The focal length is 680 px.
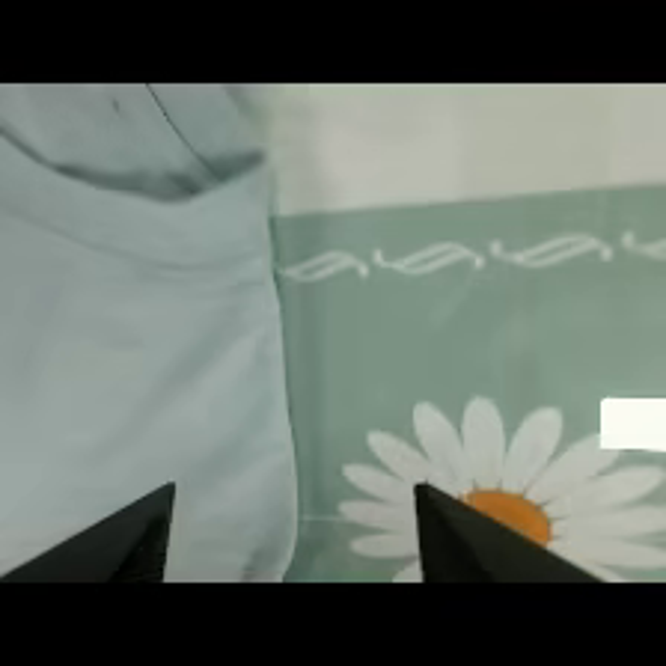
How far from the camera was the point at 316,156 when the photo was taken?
8.24 inches

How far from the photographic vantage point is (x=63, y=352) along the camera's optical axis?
0.927 ft

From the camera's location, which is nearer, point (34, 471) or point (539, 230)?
point (539, 230)

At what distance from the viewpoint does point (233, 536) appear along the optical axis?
31.8 centimetres

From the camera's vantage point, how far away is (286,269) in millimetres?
232

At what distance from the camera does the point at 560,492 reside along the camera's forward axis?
25.2 centimetres

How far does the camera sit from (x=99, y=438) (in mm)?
307

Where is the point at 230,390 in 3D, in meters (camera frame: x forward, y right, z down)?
(0.269, -0.023, 0.008)

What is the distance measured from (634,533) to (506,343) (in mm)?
94

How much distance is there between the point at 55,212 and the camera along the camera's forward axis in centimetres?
24.5

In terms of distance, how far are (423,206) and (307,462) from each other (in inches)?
4.62

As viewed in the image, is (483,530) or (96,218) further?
(96,218)

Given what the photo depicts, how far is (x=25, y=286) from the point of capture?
26.8cm

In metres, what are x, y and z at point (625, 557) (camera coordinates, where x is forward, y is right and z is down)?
(0.261, 0.128, 0.071)

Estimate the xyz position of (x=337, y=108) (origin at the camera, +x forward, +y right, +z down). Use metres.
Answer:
(0.200, 0.014, -0.077)

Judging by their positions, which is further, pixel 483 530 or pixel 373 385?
pixel 373 385

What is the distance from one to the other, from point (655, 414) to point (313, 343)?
116mm

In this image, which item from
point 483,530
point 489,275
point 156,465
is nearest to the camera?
point 483,530

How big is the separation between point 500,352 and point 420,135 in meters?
0.076

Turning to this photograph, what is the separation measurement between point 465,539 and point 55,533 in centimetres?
26.4

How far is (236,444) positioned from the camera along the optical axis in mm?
285

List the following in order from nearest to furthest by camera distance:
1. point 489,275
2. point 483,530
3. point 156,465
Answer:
point 483,530 < point 489,275 < point 156,465

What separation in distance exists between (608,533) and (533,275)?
0.111 metres
